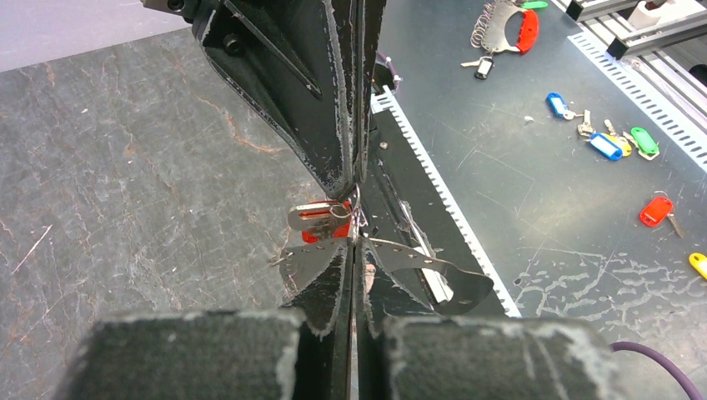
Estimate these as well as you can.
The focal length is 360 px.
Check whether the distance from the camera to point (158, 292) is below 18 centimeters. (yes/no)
no

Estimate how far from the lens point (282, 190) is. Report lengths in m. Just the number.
0.483

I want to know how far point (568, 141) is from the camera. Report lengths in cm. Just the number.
51.0

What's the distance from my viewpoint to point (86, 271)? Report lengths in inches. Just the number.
17.0

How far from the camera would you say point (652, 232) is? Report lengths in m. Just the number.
0.440

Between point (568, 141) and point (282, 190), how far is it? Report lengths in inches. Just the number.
16.1

